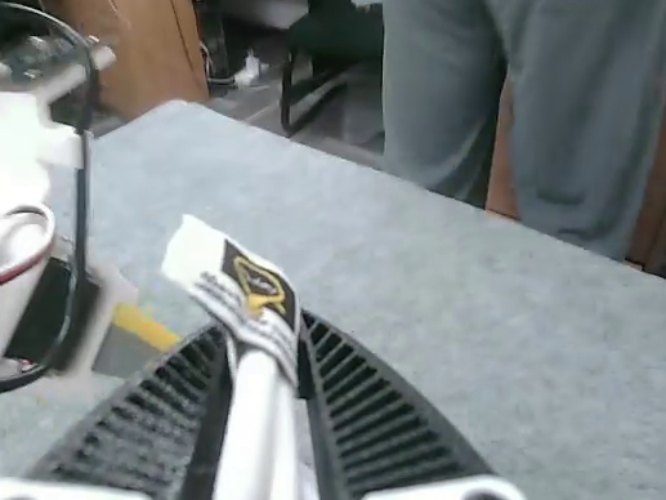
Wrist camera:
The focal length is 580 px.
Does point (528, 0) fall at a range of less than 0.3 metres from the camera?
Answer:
no
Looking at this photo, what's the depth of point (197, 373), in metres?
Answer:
0.109 metres
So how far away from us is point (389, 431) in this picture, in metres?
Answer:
0.097 metres
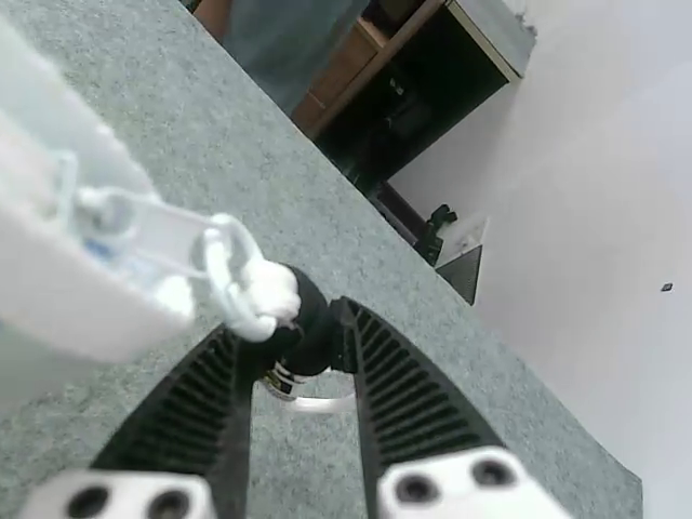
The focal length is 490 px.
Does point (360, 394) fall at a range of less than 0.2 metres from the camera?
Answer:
yes
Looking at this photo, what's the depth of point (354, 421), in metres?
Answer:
0.347 metres
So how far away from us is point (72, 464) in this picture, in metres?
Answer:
0.228 metres
